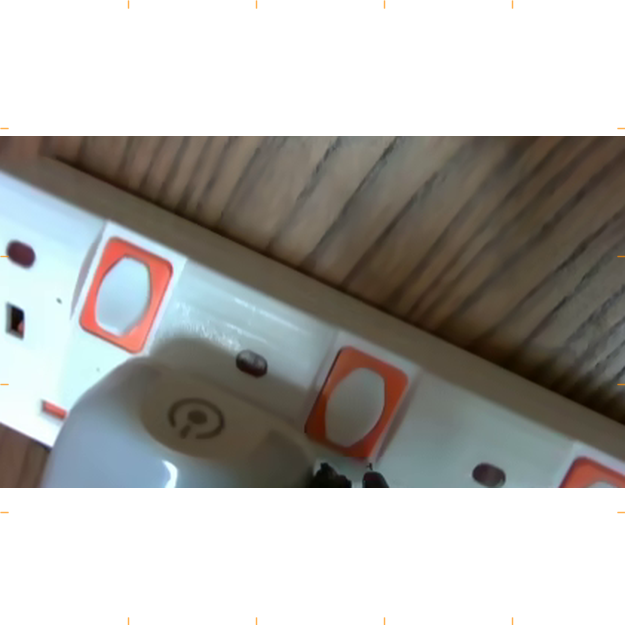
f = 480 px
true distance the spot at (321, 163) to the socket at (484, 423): 7 cm
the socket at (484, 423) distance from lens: 10 cm
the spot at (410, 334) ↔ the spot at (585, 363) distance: 4 cm
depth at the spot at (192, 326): 10 cm
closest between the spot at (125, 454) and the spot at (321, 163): the spot at (125, 454)
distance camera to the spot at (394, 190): 11 cm
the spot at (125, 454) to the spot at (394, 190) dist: 7 cm
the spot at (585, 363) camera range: 11 cm
